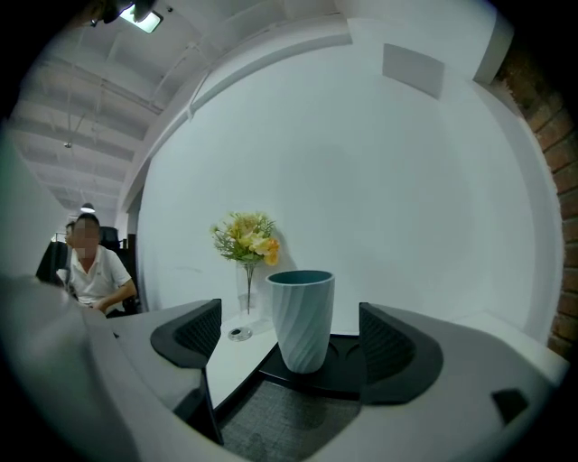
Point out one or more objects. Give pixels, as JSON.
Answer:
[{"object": "cup", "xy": [302, 318]}, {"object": "tray", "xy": [353, 378]}]

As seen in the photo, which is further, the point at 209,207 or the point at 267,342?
the point at 209,207

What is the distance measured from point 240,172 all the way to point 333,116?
374 millimetres

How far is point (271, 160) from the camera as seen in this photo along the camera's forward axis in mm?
418

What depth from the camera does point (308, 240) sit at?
1.160ft

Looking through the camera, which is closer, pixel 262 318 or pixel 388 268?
pixel 388 268

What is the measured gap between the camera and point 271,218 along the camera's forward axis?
0.398 m

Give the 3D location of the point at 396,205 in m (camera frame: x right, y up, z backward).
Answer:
(0.257, 0.068, -0.277)

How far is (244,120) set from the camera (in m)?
0.494

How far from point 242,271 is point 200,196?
1.362ft

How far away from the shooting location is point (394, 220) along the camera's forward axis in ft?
0.912

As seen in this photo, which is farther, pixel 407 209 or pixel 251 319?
pixel 251 319

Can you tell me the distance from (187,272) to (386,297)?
0.789m

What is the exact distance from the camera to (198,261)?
1.724 ft

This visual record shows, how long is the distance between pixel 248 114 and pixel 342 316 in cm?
83.9

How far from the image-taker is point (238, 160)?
1.554 feet

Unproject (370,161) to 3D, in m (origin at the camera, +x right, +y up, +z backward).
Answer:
(0.212, 0.188, -0.305)

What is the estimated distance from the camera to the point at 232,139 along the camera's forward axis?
505mm
